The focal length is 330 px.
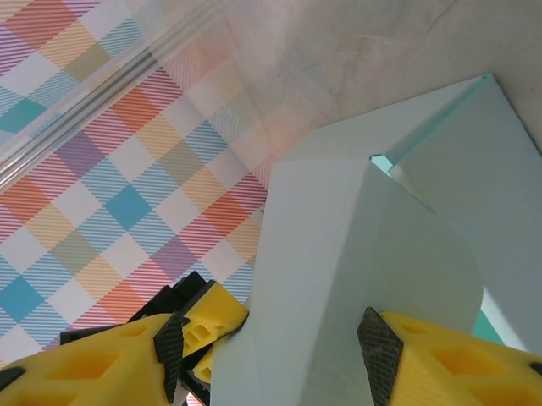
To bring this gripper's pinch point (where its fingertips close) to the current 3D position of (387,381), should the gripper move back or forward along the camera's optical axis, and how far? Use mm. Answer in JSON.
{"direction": "back", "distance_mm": 18}

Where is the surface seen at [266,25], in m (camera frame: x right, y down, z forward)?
(0.000, -0.101, 0.186)

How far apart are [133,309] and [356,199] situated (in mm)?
877

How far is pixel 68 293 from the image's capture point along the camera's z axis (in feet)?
2.690

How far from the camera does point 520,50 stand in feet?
0.271

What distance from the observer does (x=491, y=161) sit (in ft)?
0.319

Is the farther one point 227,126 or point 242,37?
point 227,126

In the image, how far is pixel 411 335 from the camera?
0.073m

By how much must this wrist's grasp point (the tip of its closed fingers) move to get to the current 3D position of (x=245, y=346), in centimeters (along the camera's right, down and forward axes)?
(-1.3, 4.2, 8.6)

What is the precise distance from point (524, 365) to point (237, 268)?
0.836 metres

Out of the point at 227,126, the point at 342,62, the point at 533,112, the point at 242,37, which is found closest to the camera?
the point at 533,112

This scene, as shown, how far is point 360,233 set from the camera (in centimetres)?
9.5

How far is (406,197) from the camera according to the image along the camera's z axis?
0.309 ft

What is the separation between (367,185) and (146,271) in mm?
841

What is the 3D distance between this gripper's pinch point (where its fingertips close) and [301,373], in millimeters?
19

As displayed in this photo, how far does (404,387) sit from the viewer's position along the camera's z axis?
0.066m

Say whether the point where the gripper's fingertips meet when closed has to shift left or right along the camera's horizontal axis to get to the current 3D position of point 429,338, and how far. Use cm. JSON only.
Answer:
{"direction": "right", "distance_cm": 3.4}

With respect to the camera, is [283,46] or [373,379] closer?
[373,379]

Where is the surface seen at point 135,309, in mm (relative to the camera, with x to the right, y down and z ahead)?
(-335, 271, 846)

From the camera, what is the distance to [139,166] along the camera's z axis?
2.744ft

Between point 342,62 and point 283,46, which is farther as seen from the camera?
point 283,46

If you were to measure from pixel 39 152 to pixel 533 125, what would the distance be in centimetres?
93.5

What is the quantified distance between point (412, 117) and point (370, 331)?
6.6 centimetres

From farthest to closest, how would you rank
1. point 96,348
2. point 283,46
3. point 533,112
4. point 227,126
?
1. point 227,126
2. point 283,46
3. point 533,112
4. point 96,348

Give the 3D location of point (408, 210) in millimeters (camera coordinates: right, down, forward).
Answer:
(40, 2, 95)

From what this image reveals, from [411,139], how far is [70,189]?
2.936 feet

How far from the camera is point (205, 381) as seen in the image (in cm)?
23.6
